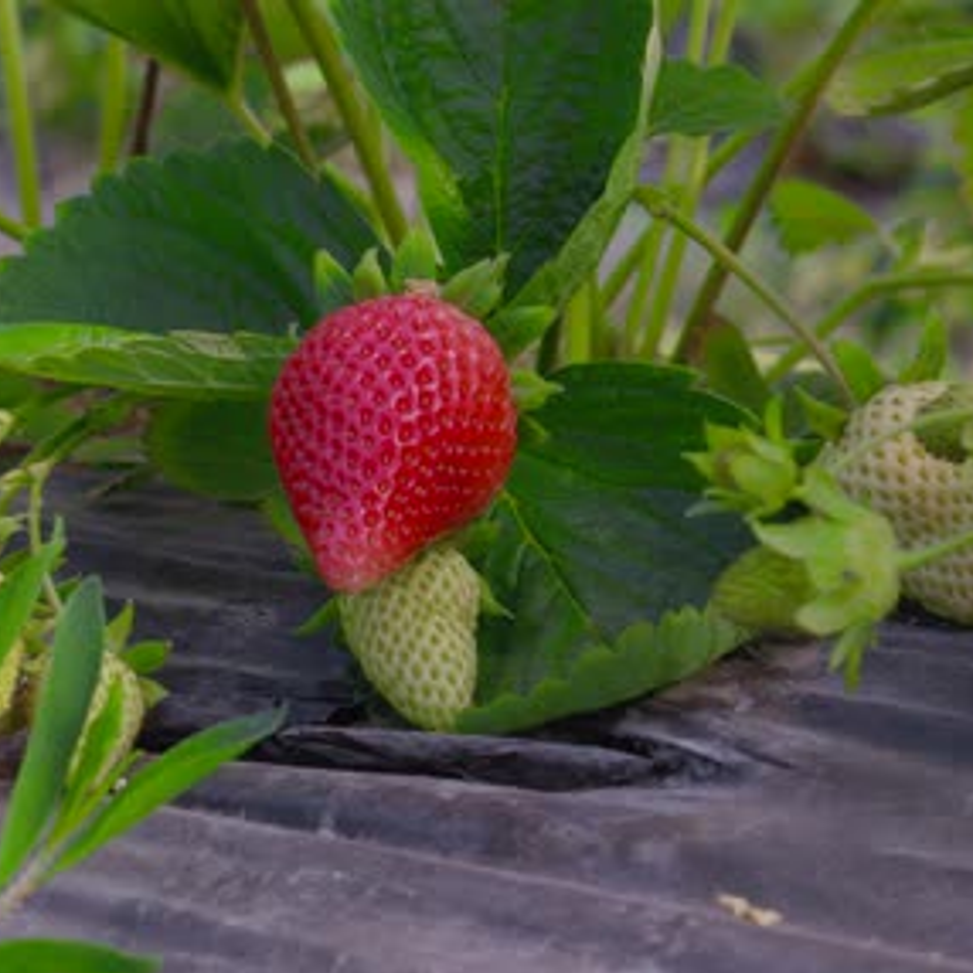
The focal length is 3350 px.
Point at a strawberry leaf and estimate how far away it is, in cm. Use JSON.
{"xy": [185, 246], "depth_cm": 49.4}
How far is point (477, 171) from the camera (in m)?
0.47
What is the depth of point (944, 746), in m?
0.44
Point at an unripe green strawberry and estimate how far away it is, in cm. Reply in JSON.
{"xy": [930, 505], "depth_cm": 45.8}
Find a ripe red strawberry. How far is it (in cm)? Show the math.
Pixel: (389, 433)
Endpoints: (335, 590), (437, 297)
Span in the image = √((437 - 335)² + (590 - 297)²) = 310 px
Actual span ≈ 4.0 cm
Distance from the camera = focal length · actual span / span in the image = 3350 · 4.0 / 310 = 43.2 cm
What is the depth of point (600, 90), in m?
0.46
